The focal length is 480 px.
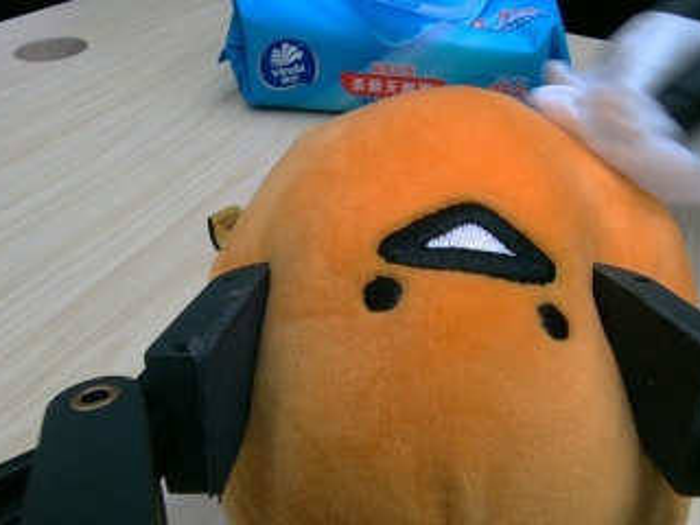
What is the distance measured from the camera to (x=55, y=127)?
0.294 m

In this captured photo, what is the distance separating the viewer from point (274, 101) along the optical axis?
0.297 metres

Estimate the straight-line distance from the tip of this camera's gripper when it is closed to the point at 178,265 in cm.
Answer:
13.4

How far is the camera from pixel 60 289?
20.1 cm

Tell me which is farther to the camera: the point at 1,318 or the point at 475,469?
the point at 1,318

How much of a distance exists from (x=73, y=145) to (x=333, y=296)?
26.2cm

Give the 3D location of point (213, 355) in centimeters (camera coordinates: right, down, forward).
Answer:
(-1.9, 1.3, 6.7)

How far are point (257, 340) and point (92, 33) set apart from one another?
423 millimetres

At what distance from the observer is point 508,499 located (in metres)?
0.065

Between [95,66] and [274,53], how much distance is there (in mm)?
163

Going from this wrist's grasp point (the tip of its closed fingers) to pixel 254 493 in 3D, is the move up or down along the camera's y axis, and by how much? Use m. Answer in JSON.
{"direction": "down", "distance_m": 0.030}

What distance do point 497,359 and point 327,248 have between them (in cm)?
3.4

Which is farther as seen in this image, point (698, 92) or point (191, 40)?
point (191, 40)

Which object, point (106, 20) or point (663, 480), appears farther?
point (106, 20)

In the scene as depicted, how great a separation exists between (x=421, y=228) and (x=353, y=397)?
0.031 meters

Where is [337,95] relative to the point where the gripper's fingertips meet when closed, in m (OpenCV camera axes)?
(-0.025, -0.108, 0.175)

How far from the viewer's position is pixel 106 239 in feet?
0.731

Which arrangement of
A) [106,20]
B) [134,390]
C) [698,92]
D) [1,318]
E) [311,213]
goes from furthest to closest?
[106,20]
[1,318]
[698,92]
[311,213]
[134,390]

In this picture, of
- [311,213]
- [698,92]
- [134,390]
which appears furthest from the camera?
[698,92]

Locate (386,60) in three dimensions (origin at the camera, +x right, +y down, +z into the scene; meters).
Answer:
(0.021, -0.114, 0.267)

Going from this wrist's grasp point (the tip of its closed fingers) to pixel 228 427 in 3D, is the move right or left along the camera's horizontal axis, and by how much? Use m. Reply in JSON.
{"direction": "left", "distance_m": 0.036}

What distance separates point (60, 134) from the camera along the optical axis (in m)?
0.288

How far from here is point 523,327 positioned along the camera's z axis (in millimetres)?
75

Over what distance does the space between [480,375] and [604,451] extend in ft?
0.073

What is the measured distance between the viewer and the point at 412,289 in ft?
0.257

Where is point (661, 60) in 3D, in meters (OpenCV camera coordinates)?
(0.080, -0.052, 0.116)

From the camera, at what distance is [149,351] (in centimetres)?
6.6
